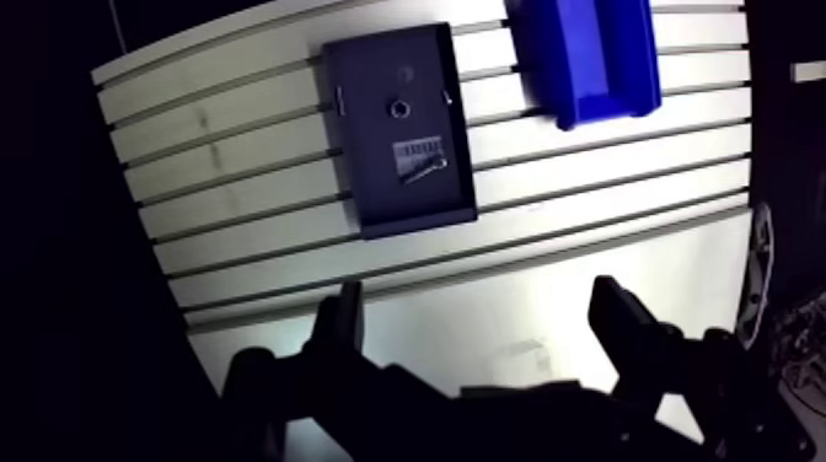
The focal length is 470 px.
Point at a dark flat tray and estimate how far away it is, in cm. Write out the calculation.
Location: (368, 134)
Endpoints: (380, 32), (414, 231)
Span in pixels = √((414 - 380)² + (231 - 32)²) = 202 px
Actual span ≈ 21.0 cm
Depth = focal length · actual span / span in pixels = 470 · 21.0 / 202 = 48.9 cm
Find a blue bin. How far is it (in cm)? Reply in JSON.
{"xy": [591, 63], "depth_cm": 46.1}
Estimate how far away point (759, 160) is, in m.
1.392
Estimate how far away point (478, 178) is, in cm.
51.1
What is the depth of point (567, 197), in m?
0.523
